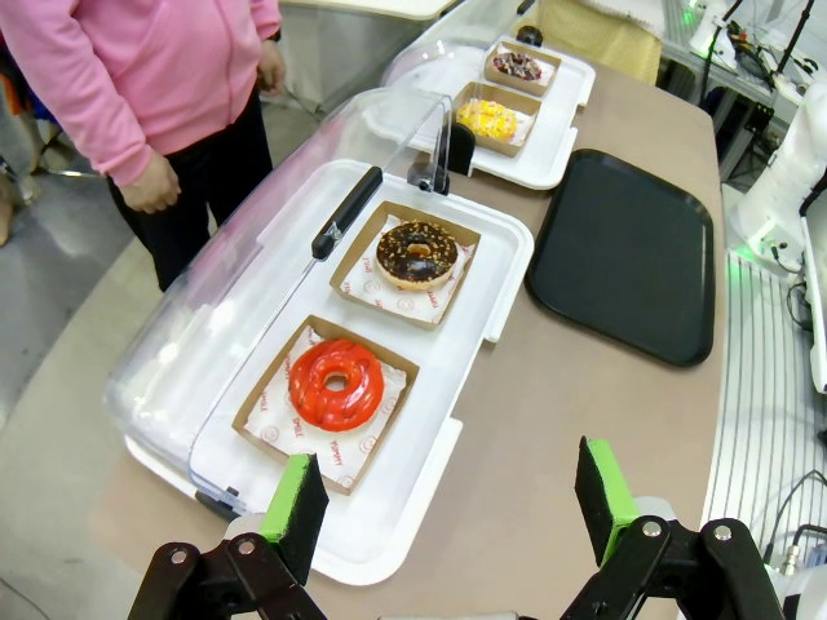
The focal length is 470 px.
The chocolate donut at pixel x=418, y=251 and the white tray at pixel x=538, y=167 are 10.6 inches apart.
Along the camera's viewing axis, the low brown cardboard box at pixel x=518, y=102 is 28.9 inches out.
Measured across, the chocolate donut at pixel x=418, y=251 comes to 3.6 inches.
